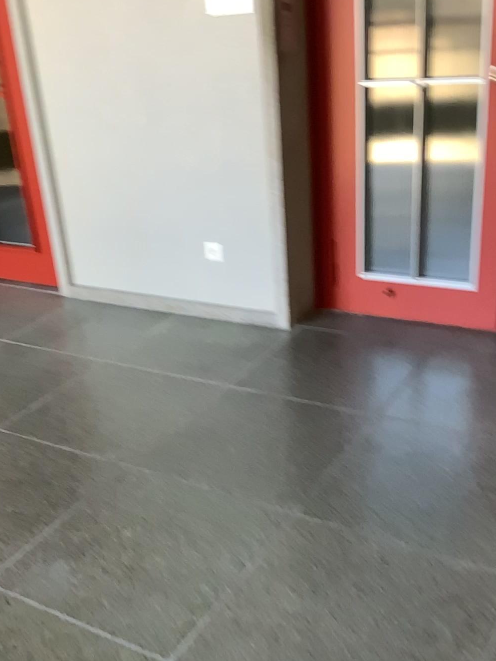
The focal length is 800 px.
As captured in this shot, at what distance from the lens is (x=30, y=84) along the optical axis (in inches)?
164

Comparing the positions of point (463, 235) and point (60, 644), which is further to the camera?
point (463, 235)

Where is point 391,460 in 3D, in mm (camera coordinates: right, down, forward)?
(492, 447, 2760)

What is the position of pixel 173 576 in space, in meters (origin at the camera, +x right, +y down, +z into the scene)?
(-0.21, 0.71, 2.27)

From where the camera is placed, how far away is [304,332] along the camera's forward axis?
12.5 feet

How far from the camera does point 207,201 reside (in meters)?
3.89

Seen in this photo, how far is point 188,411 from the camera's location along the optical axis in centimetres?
318

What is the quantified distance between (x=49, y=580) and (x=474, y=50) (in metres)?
2.56

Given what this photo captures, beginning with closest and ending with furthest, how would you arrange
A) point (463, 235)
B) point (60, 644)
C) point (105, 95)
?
point (60, 644)
point (463, 235)
point (105, 95)

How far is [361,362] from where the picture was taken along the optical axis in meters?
3.49

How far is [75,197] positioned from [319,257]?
54.2 inches

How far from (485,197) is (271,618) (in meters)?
2.11

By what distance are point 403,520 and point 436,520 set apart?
3.9 inches

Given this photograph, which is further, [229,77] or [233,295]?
[233,295]

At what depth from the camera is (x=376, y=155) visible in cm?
364

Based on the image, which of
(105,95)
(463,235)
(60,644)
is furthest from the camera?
(105,95)

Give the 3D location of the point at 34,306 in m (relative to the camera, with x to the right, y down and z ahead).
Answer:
(-1.20, -0.14, 4.45)

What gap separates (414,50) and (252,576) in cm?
227

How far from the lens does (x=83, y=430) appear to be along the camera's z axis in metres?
3.10

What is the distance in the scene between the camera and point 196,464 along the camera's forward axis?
111 inches

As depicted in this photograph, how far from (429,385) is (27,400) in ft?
5.50

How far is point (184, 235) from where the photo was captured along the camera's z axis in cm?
403
